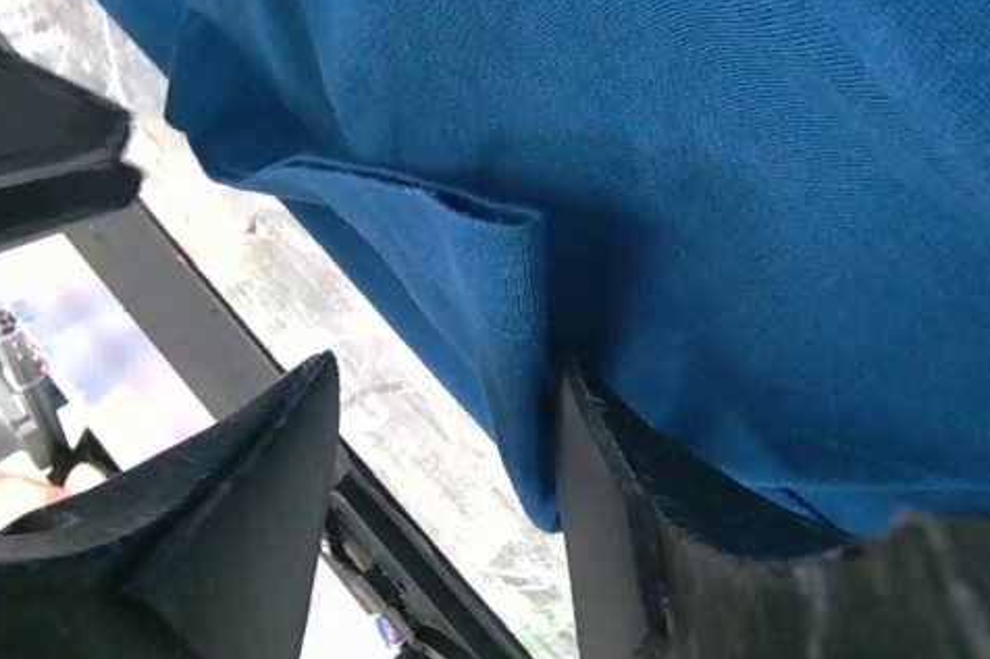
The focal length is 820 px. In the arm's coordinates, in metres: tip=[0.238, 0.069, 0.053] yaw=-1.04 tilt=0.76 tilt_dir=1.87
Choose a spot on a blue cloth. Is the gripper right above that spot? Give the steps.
Blue cloth: pixel (712, 90)
Where the gripper would land: (481, 346)
Error right in the image ≈ 0.026 m
Error up in the image ≈ 0.056 m
Image right, in the arm's axes = (cos(yaw), sin(yaw)) = (cos(-1.04), sin(-1.04)) = (0.506, -0.862)
Image up, in the arm's axes = (-sin(yaw), cos(yaw)) = (0.862, 0.506)
Move = error right * image right + error up * image up = 0.026 * (0.506, -0.862) + 0.056 * (0.862, 0.506) = (0.061, 0.006) m
Target = tip + move = (0.238, 0.069) + (0.061, 0.006) = (0.299, 0.075) m
Length of the move = sqrt(0.061^2 + 0.006^2) = 0.061 m
Lined up (within 0.02 m)? 0.061 >= 0.02, so no
